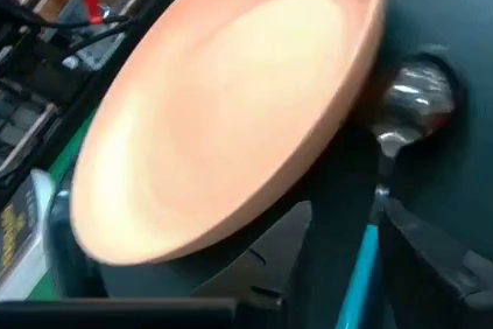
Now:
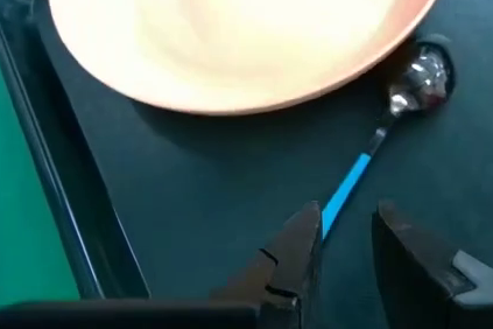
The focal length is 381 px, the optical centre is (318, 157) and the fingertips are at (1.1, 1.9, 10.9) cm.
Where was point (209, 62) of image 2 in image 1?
[201, 192]
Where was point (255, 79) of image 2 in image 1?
[237, 186]
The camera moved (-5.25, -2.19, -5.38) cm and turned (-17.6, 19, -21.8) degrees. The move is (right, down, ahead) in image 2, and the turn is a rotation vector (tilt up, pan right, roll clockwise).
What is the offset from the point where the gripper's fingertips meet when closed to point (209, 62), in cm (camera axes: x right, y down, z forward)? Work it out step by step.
Match in image 1: (201, 192)
Lens distortion: small
Without the rotation = (201, 192) rotated by (17.6, -19, 21.8) degrees = (53, -15)
Disparity in x = 53 - 209 = -156 px
Pixels from centre = 53 - 318 = -265 px
Depth = (focal length * move right - pixels from centre * move ahead) / disparity = (381 * (-5.25) - (-265) * (-5.38)) / (-156) = (-2000.25 - 1425.7) / (-156) = -3425.95 / (-156) = 22.0 cm
Right of the camera = (x - centre x) * depth / focal length = (209 - 318) * 22.0 / 381 = -6.3 cm
Down from the camera = (y - centre y) * depth / focal length = (62 - 157) * 22.0 / 381 = -5.5 cm
From the fingertips = (right, down, depth) - fingertips = (-6.3, -5.5, 22.0) - (1.1, 1.9, 10.9) = (-7.4, -7.4, 11.1) cm
Between the fingers? no
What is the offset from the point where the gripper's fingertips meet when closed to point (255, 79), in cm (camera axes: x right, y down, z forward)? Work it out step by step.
Match in image 1: (237, 186)
Lens distortion: small
Without the rotation = (237, 186) rotated by (17.6, -19, 21.8) degrees = (103, -2)
Disparity in x = 103 - 255 = -152 px
Pixels from centre = 103 - 318 = -215 px
Depth = (focal length * move right - pixels from centre * move ahead) / disparity = (381 * (-5.25) - (-215) * (-5.38)) / (-152) = (-2000.25 - 1156.7) / (-152) = -3156.95 / (-152) = 20.8 cm
Right of the camera = (x - centre x) * depth / focal length = (255 - 318) * 20.8 / 381 = -3.4 cm
Down from the camera = (y - centre y) * depth / focal length = (79 - 157) * 20.8 / 381 = -4.3 cm
From the fingertips = (right, down, depth) - fingertips = (-3.4, -4.3, 20.8) - (1.1, 1.9, 10.9) = (-4.5, -6.2, 9.9) cm
Between the fingers? no
